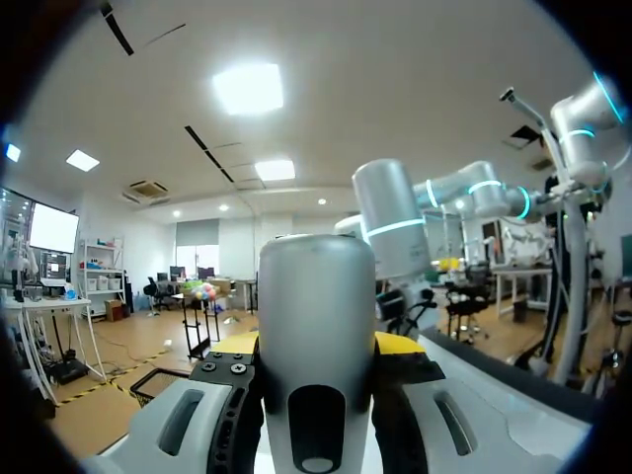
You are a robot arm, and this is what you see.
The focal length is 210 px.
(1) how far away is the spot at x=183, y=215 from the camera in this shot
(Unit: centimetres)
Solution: roughly 459.1 centimetres
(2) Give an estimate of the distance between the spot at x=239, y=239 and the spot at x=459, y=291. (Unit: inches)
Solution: roughly 184.4 inches
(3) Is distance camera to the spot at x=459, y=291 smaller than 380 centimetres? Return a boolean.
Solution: true
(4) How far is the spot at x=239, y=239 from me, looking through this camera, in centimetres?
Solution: roughly 489.8 centimetres
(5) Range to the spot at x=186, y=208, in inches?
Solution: roughly 165.9 inches
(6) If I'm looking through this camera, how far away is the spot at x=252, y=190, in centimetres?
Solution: roughly 399.4 centimetres
